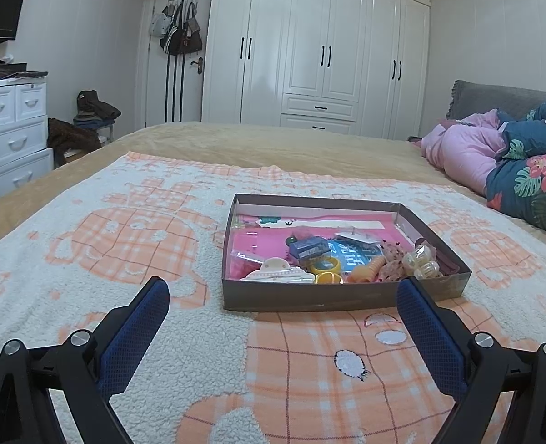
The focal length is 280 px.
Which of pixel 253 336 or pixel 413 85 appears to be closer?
pixel 253 336

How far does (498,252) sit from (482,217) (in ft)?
0.623

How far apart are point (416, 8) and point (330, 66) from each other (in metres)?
1.328

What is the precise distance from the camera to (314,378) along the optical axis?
0.197 m

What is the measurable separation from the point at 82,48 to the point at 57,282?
2.477 metres

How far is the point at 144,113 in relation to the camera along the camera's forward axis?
3024 mm

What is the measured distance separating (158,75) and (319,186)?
3137mm

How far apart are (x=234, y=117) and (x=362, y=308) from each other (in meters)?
2.643

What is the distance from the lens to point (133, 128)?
306.2cm

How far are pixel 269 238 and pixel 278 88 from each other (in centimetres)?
250.4

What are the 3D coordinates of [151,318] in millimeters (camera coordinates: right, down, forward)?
(-44, 35, 91)

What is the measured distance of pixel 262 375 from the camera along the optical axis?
7.79 inches

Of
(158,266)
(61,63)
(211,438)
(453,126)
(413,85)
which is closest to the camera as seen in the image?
(211,438)

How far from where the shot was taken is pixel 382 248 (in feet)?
1.191

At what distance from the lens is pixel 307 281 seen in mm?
270

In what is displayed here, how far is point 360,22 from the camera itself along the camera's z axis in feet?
7.308

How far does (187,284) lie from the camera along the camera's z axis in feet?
0.964

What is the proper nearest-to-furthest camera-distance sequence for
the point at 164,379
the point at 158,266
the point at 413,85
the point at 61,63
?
1. the point at 164,379
2. the point at 158,266
3. the point at 61,63
4. the point at 413,85

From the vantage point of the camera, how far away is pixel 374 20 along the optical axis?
2210mm

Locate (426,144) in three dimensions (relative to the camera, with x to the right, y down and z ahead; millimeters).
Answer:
(850, -419, 1346)

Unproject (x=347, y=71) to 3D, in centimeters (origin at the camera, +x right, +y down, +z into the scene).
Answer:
(74.4, -150.9, 246.2)

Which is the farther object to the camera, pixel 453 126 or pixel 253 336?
pixel 453 126
